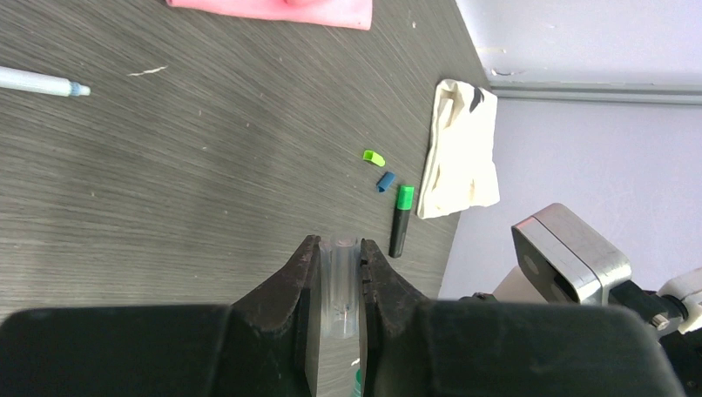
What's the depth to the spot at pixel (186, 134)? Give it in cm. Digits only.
25.2
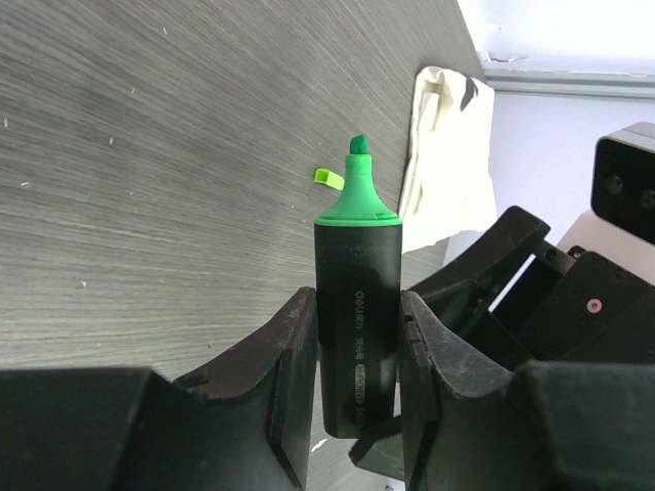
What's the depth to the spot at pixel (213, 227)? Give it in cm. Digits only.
28.6
